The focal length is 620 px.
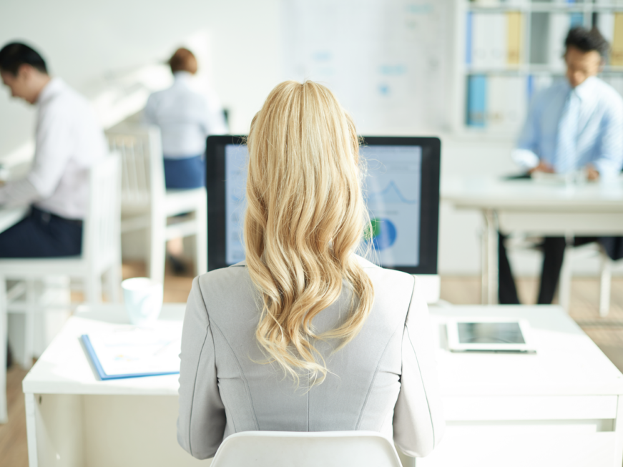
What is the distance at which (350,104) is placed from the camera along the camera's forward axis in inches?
155

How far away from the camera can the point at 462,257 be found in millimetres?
3961

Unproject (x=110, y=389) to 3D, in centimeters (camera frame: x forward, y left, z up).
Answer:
(109, 35, -28)

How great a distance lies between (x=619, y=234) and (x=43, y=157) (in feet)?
7.94

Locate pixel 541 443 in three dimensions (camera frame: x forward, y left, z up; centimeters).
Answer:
(112, -41, -38)

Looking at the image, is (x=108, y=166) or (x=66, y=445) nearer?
(x=66, y=445)

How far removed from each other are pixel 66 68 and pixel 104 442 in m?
2.94

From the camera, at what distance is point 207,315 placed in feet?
2.84

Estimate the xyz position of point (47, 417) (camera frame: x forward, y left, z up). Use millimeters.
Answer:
(1207, 519, -361)

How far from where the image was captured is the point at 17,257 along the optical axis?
2.32m

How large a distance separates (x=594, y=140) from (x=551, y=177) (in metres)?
0.37

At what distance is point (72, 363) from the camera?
115 cm

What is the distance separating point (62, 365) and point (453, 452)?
74cm

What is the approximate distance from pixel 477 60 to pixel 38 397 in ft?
10.5

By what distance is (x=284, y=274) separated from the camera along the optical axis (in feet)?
2.76

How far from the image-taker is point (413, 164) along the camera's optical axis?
1366 millimetres

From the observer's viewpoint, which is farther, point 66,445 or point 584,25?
point 584,25

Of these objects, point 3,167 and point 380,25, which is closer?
point 3,167

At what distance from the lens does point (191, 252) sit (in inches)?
162

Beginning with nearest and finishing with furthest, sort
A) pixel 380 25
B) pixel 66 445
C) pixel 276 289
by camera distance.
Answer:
pixel 276 289, pixel 66 445, pixel 380 25

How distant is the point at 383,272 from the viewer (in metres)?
0.91

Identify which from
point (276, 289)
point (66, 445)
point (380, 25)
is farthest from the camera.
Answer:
point (380, 25)

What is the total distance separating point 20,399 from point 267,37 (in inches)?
101
